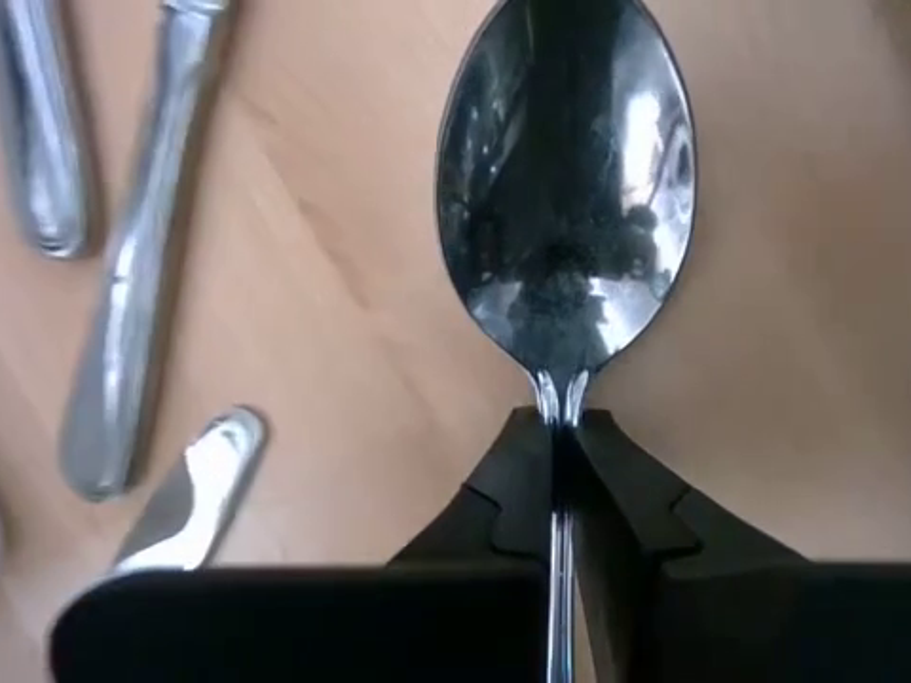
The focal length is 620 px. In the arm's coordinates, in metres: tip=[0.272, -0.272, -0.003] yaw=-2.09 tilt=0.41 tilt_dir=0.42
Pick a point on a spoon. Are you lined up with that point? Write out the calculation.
Spoon: pixel (566, 143)
Where the gripper would land: (553, 445)
Error right in the picture ≈ 0.005 m
Error up in the picture ≈ 0.050 m
Picture right, in the arm's axes = (cos(yaw), sin(yaw)) = (cos(-2.09), sin(-2.09)) = (-0.496, -0.868)
Picture up, in the arm's axes = (-sin(yaw), cos(yaw)) = (0.868, -0.496)
Move = error right * picture right + error up * picture up = 0.005 * (-0.496, -0.868) + 0.050 * (0.868, -0.496) = (0.041, -0.029) m
Goal = tip + move = (0.272, -0.272) + (0.041, -0.029) = (0.313, -0.301) m
Distance to move = sqrt(0.041^2 + (-0.029)^2) = 0.050 m
Lined up (within 0.02 m)? 0.050 >= 0.02, so no
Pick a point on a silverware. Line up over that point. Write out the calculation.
Silverware: pixel (44, 135)
Where the gripper would land: (553, 445)
Error right in the picture ≈ -0.106 m
Error up in the picture ≈ 0.059 m
Picture right, in the arm's axes = (cos(yaw), sin(yaw)) = (cos(-2.09), sin(-2.09)) = (-0.496, -0.868)
Picture up, in the arm's axes = (-sin(yaw), cos(yaw)) = (0.868, -0.496)
Move = error right * picture right + error up * picture up = -0.106 * (-0.496, -0.868) + 0.059 * (0.868, -0.496) = (0.104, 0.063) m
Goal = tip + move = (0.272, -0.272) + (0.104, 0.063) = (0.376, -0.209) m
Distance to move = sqrt(0.104^2 + 0.063^2) = 0.122 m
Lined up already (within 0.02 m)? 0.122 >= 0.02, so no
